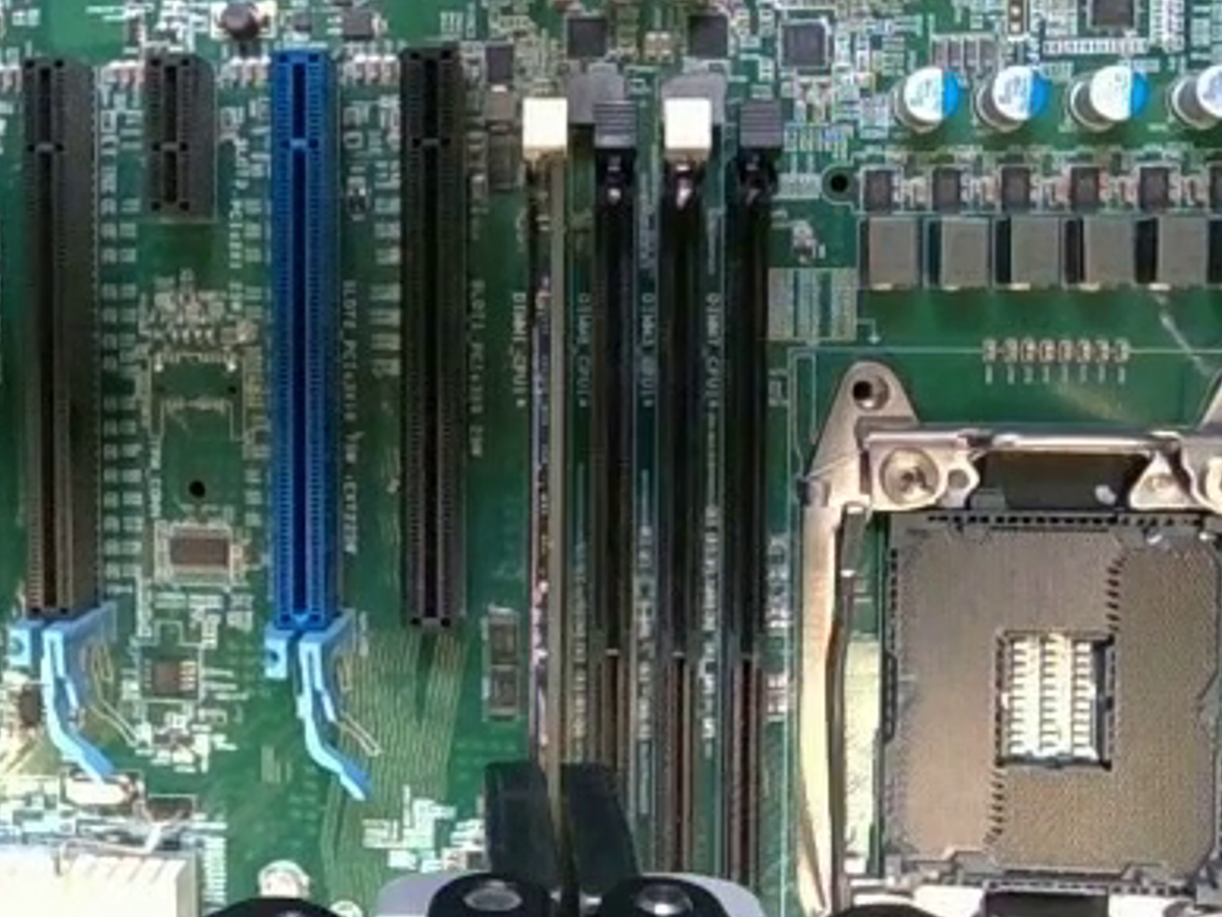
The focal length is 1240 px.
How much is the width of the empty processor socket? No need to be exact.
5 cm or so.
What's the depth of the empty processor socket in this frame? No need to be exact.
Maybe 19 cm.
